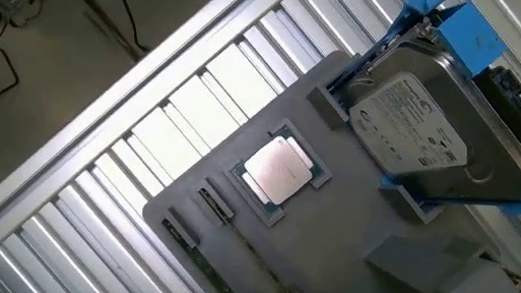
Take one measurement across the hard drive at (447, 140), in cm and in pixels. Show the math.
Real size ≈ 10.0 cm
Edges: (374, 61), (502, 201)
Size in the image = sqrt((502 - 374)^2 + (201 - 61)^2) = 190 px
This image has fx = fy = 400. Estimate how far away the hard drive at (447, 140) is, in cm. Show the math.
Depth = focal length * real size / size in the image = 400 * 10.0 / 190 = 21.1 cm
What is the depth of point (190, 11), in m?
1.115
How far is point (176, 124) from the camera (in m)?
0.326
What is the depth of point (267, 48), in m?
0.322
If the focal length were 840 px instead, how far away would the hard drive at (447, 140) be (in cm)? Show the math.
Depth = focal length * real size / size in the image = 840 * 10.0 / 190 = 44.2 cm
